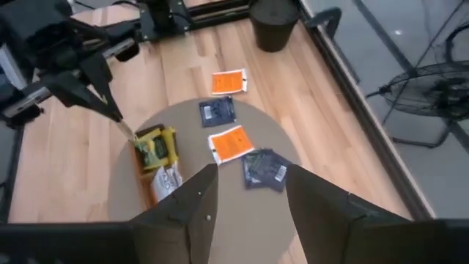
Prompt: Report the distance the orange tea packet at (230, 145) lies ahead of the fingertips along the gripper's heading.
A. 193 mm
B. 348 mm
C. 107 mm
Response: B

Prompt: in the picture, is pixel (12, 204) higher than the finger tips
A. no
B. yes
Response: A

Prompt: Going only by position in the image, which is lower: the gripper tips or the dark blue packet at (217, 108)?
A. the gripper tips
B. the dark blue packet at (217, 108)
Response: A

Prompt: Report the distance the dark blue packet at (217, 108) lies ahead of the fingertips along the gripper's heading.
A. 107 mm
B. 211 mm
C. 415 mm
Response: C

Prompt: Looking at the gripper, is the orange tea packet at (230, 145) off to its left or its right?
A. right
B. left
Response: B

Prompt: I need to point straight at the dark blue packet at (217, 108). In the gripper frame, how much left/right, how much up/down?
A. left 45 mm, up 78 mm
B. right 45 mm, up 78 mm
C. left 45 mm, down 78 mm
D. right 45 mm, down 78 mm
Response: C

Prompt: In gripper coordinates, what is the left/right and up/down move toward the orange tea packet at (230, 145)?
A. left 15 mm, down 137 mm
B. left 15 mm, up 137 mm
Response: A

